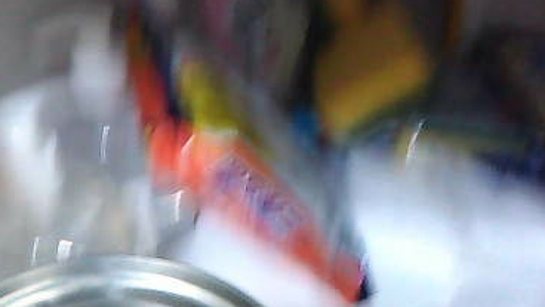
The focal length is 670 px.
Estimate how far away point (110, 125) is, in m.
0.342
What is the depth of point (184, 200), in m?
0.374
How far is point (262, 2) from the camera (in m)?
0.430
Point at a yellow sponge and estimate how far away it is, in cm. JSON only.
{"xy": [373, 64], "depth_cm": 41.6}
